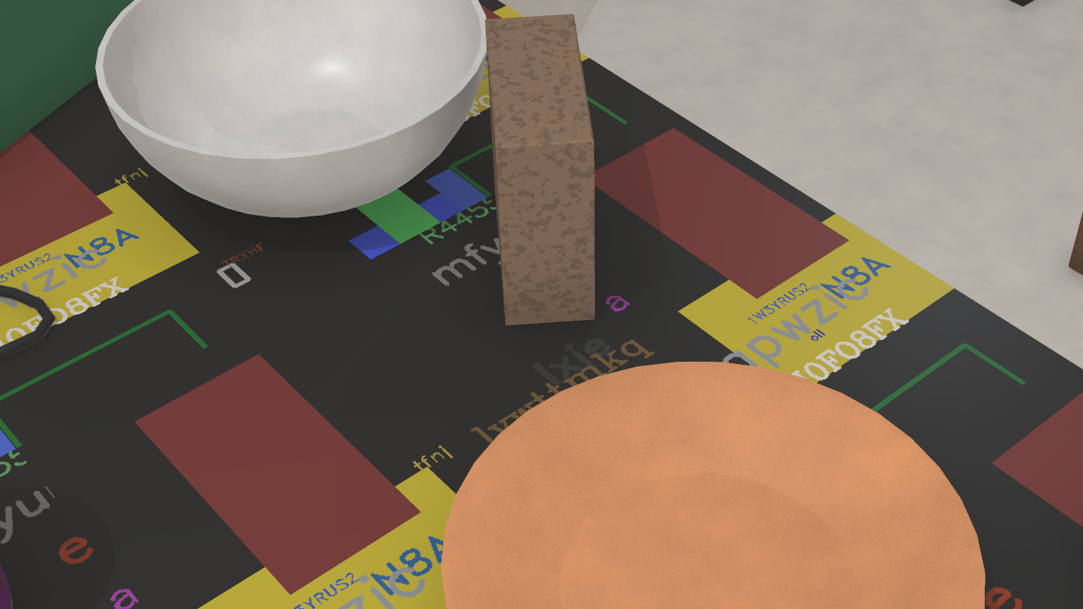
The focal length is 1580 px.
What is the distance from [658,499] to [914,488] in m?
0.086

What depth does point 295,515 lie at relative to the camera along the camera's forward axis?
1.804 ft

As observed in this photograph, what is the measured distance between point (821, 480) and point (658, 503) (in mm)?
57

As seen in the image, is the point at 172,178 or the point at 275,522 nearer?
the point at 275,522

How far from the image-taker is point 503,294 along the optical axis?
0.606 metres

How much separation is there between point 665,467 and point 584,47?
192.2 centimetres

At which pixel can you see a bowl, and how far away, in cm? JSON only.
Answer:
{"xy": [292, 95], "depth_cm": 72.7}

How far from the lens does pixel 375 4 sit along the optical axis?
724mm

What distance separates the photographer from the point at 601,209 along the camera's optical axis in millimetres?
670

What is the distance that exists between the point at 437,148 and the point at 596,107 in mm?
111

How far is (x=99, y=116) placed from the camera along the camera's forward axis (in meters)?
0.730

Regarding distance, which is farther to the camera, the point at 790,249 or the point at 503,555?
the point at 790,249

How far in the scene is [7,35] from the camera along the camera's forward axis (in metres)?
0.691

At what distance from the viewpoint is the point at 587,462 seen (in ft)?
1.808

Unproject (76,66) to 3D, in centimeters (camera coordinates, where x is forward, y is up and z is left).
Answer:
(73.7, 11.1, 21.7)

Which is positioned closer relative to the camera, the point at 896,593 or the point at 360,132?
the point at 896,593

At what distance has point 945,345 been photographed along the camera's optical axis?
1.982ft

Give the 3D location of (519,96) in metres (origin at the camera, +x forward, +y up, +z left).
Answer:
(0.581, 0.077, 0.008)
